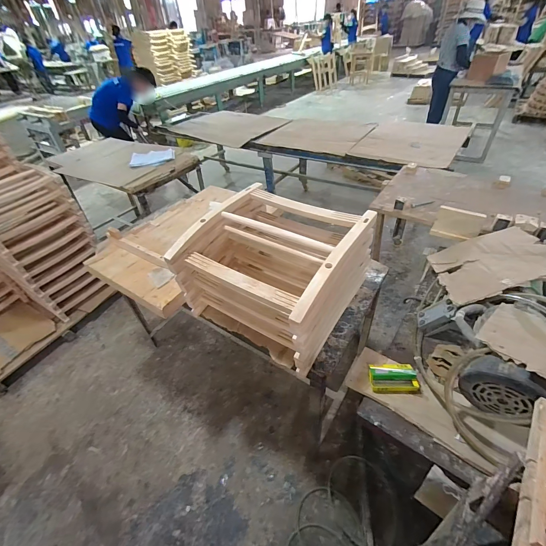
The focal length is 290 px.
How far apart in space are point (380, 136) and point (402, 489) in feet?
7.613

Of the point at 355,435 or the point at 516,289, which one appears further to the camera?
the point at 355,435

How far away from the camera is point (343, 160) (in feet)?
7.215

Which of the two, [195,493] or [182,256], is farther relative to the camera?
[195,493]

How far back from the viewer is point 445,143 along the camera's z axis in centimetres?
217.0

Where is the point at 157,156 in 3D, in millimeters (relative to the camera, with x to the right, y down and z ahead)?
(-844, -850, 2113)

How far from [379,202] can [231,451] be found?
1406 millimetres

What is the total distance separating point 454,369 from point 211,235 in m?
0.772

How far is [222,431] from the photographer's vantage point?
1.463 meters

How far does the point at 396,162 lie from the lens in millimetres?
1994

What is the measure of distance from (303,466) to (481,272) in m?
1.086

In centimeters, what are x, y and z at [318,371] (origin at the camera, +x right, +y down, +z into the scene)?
(13.2, 28.7, 83.7)

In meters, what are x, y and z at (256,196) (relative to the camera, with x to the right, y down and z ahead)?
(-0.057, -0.267, 1.011)

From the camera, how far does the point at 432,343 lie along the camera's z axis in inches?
36.66

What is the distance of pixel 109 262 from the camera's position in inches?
46.26

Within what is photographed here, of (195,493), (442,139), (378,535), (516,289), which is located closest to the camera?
(516,289)

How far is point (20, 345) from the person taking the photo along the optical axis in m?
1.758

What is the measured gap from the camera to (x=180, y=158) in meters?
2.139

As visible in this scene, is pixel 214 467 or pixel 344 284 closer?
pixel 344 284

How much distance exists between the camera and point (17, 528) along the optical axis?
3.961ft

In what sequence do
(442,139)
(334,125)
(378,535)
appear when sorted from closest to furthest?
1. (378,535)
2. (442,139)
3. (334,125)

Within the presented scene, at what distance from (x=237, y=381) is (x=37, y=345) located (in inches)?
50.72

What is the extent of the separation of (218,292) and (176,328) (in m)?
1.311
